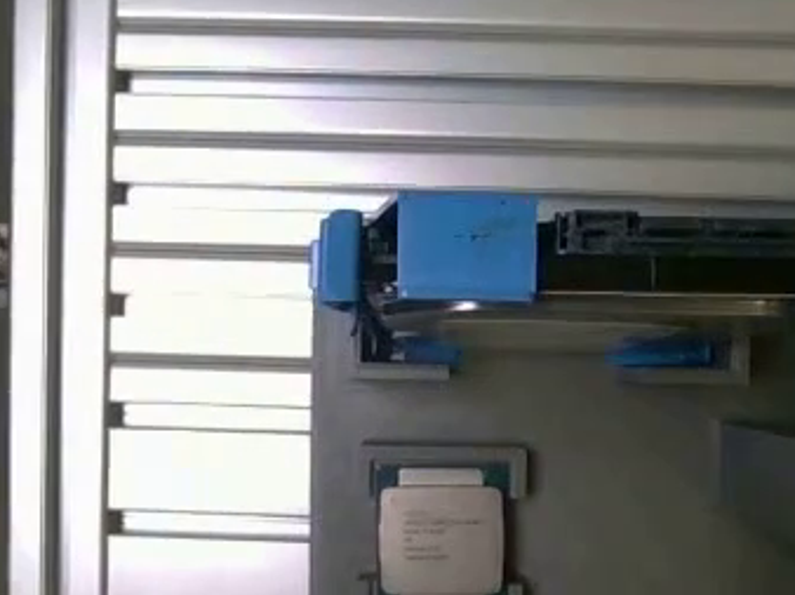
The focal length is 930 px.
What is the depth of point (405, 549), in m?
0.317
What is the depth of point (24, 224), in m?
0.335
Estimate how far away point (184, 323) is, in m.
0.337
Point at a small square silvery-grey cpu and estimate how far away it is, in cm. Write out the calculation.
Position in the image: (436, 532)
Edge pixels: (379, 547), (502, 547)
Span in pixels = 502 − 379 = 123 px
Real span ≈ 4.2 cm
Depth = focal length × real span / span in pixels = 930 × 4.2 / 123 = 31.8 cm
